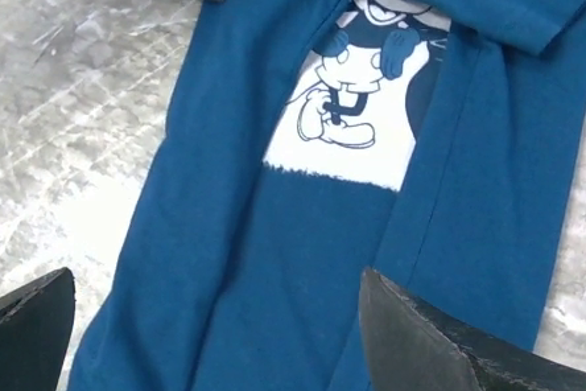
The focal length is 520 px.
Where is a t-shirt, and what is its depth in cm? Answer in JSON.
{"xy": [382, 95], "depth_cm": 30.7}
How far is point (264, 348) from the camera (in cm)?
30.2
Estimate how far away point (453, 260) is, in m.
0.273
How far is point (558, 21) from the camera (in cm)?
26.8
